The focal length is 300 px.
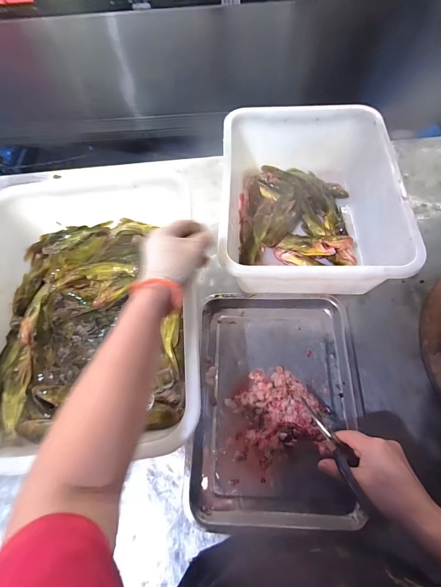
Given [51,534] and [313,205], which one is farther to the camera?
[313,205]

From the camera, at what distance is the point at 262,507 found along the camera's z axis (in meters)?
0.417

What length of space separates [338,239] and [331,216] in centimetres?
8.9

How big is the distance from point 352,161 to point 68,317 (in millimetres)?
638

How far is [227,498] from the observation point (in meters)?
0.425

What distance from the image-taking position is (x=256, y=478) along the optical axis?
1.424ft

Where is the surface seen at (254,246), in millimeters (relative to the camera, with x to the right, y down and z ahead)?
(65, -89, 575)

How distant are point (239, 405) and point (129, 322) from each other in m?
0.258

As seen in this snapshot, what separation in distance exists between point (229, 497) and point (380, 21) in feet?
5.340

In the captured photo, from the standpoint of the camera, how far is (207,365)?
507mm

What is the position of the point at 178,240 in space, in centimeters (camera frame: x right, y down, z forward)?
(-5.1, -6.4, 36.5)

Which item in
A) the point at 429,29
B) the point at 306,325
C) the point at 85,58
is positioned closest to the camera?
the point at 306,325

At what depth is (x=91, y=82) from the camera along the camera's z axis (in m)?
1.784

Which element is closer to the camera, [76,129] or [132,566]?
[132,566]

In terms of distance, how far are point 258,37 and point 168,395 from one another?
145.3 centimetres

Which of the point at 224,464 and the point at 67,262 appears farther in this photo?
the point at 67,262

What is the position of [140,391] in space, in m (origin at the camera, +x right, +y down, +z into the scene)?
(-0.079, 0.097, 0.298)

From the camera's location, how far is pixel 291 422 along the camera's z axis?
1.479 feet

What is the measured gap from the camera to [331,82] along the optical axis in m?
1.363

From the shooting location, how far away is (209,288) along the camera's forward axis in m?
0.572

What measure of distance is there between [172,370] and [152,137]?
193.1 centimetres

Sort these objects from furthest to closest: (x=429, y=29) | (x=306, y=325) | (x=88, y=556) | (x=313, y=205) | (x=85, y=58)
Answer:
1. (x=85, y=58)
2. (x=429, y=29)
3. (x=313, y=205)
4. (x=306, y=325)
5. (x=88, y=556)

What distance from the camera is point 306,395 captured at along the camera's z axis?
1.565 ft
